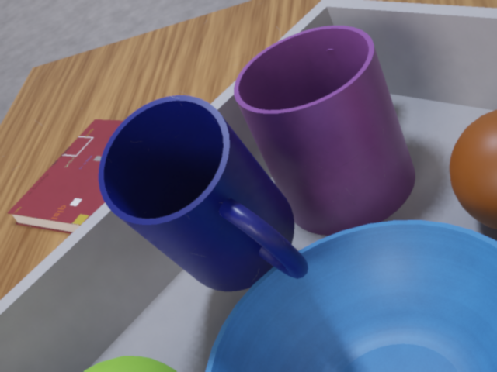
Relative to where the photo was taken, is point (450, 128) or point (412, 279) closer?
point (412, 279)

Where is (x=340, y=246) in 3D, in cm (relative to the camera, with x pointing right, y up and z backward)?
(4.8, -3.2, -42.3)

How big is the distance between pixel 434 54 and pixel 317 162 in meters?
0.131

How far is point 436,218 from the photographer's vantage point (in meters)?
0.472

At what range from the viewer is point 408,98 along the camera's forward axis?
0.573 metres

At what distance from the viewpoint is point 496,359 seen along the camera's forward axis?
0.373 metres

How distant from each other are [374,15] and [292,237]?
0.596 ft

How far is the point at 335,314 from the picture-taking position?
42.4cm

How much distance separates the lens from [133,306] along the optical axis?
1.644ft

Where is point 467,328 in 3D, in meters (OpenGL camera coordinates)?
(0.107, -0.069, -0.393)

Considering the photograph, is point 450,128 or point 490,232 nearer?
point 490,232

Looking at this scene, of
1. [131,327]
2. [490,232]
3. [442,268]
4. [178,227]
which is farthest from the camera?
[131,327]

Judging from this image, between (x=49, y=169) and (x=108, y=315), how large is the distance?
0.220 m

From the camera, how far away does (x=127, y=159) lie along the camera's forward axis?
413mm

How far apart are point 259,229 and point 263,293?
65mm

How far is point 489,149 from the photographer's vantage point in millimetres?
406

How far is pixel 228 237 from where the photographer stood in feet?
1.296

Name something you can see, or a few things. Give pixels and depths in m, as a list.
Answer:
- mug (176, 173): 0.448 m
